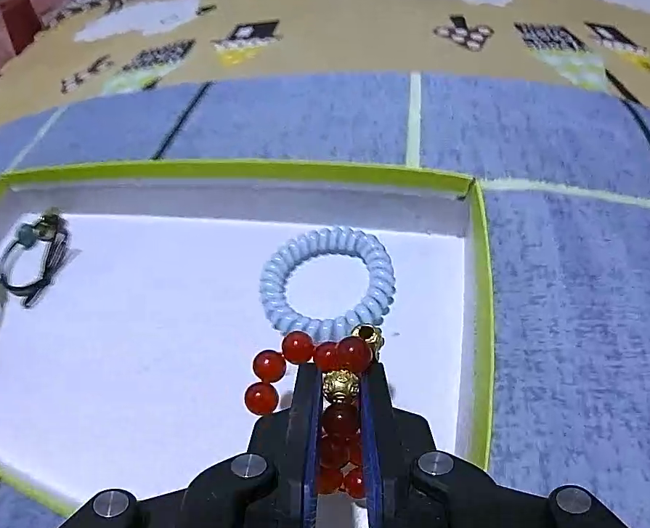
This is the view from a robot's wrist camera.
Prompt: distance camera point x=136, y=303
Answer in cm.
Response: 18.6

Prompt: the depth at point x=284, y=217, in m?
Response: 0.203

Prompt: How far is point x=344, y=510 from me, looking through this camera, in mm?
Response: 123

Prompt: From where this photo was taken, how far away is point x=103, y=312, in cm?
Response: 18.4

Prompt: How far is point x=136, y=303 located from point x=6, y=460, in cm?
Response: 9.4

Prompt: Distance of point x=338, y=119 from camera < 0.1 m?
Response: nope

